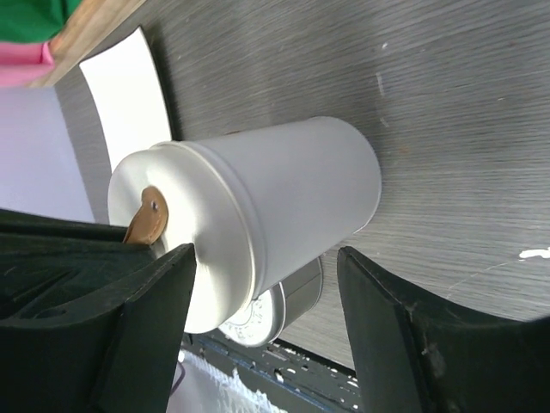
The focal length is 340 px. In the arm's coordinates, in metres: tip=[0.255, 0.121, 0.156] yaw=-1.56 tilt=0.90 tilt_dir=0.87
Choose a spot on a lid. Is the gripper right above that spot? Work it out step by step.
Lid: at (204, 218)
Spot straight below the gripper: (404, 186)
Gap right in the picture ~ -0.026 m
Gap up in the picture ~ 0.011 m, ignoring height (the point only appears below the landing spot because of the viewpoint)
Picture right, in the arm's axes = (cos(yaw), sin(yaw)) = (cos(-1.56), sin(-1.56)) = (0.011, -1.000)
Picture up, in the arm's axes = (-sin(yaw), cos(yaw)) = (1.000, 0.011)
Move = gap right * picture right + gap up * picture up = -0.026 * (0.011, -1.000) + 0.011 * (1.000, 0.011) = (0.011, 0.026) m
New position = tip + move = (0.255, 0.121) + (0.011, 0.026) = (0.266, 0.147) m
Distance to move = sqrt(0.011**2 + 0.026**2) = 0.028 m
Lined up (within 0.02 m)? 0.028 >= 0.02, so no
